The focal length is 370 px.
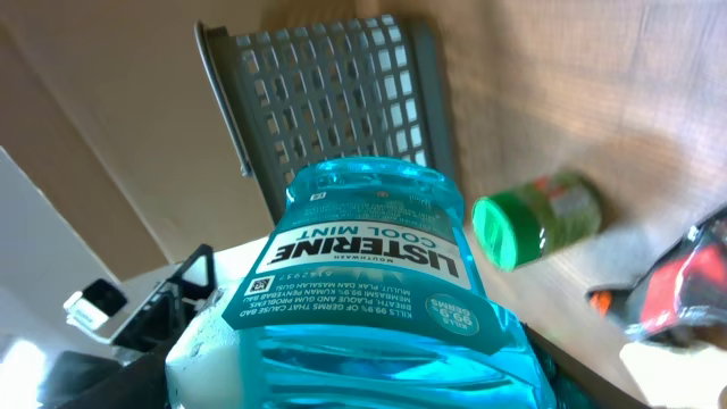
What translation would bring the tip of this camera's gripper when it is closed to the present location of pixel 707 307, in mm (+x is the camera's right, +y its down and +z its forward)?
(207, 27, 123)

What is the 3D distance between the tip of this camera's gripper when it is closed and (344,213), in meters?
0.033

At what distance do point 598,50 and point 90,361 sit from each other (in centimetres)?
56.3

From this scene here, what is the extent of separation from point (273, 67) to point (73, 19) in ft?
1.562

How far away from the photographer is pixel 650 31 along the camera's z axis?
8.71 inches

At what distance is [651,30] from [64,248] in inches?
46.21

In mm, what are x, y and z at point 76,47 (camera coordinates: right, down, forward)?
(-502, -277, 647)

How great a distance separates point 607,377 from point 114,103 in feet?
2.874

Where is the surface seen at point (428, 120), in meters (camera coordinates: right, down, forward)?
(0.094, -0.113, 0.502)

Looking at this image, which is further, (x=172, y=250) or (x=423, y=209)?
(x=172, y=250)

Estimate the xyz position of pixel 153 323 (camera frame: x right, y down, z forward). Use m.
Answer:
(-0.196, 0.114, 0.348)

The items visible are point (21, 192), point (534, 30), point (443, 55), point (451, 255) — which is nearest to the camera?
point (451, 255)

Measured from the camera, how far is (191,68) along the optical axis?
2.346ft

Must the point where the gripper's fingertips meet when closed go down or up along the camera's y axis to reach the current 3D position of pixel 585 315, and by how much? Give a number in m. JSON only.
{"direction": "down", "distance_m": 0.076}

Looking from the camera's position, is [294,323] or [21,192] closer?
[294,323]

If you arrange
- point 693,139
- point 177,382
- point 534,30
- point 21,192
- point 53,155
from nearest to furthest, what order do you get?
1. point 177,382
2. point 693,139
3. point 534,30
4. point 53,155
5. point 21,192

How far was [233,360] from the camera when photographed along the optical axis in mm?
61

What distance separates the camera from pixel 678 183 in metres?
0.233

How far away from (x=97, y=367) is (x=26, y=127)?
545mm

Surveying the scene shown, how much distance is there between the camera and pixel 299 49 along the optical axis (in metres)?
0.426

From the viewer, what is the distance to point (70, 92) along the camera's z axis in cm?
67.6

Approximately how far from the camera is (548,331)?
0.437m

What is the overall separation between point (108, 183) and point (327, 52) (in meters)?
0.615

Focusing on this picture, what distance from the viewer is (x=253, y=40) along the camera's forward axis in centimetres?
41.9

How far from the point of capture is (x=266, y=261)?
0.274 ft

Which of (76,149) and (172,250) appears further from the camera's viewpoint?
(172,250)

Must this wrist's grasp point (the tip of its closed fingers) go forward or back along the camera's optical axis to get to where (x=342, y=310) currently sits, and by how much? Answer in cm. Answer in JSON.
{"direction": "back", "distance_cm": 3.0}
